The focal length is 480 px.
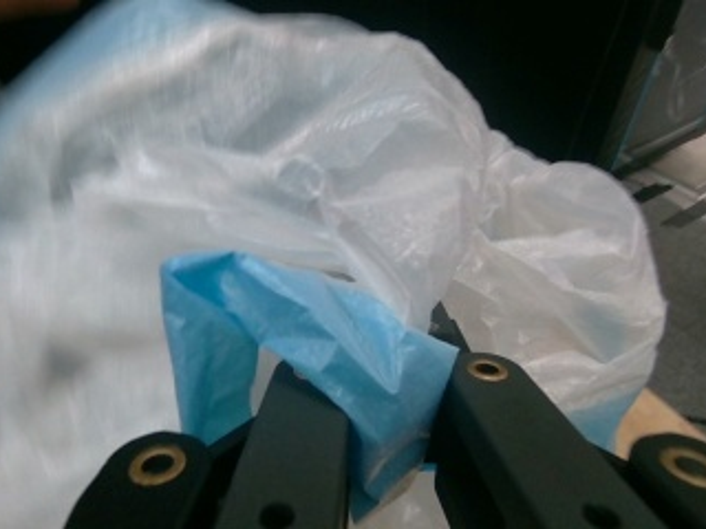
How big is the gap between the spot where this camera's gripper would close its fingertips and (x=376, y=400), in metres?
0.05

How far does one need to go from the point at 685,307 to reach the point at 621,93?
59.6 centimetres

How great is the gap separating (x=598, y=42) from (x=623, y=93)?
0.496 feet

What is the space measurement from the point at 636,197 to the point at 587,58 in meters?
0.62

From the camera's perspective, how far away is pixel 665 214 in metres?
1.57

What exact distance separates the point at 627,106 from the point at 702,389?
2.440 feet

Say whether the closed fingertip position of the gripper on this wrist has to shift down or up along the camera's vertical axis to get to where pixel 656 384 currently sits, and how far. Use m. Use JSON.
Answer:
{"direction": "down", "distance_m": 0.282}

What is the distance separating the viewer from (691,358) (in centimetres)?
121.9

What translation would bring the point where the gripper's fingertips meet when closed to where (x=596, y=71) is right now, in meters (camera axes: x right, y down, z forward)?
(0.616, -0.499, 1.130)

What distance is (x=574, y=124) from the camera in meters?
1.36

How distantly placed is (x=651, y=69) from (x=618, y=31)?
0.19 metres

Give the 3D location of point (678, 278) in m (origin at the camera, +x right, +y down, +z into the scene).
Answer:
(0.922, 0.041, 1.394)

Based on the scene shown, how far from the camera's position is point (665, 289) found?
4.489ft

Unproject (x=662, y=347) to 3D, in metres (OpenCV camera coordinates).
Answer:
(0.783, 0.210, 1.242)

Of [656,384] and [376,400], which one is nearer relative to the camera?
[376,400]

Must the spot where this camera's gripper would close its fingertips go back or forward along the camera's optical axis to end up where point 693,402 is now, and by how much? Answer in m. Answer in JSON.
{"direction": "forward", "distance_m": 1.027}

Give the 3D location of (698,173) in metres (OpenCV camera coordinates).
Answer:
(1.196, -0.318, 1.707)

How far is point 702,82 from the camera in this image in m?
1.59

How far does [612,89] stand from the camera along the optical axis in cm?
126.3

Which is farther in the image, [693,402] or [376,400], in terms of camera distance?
[693,402]

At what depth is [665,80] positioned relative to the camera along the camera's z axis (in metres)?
1.48

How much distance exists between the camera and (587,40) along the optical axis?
1.21 meters

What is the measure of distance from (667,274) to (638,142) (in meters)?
0.48

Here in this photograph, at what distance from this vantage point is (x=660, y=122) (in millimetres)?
1608
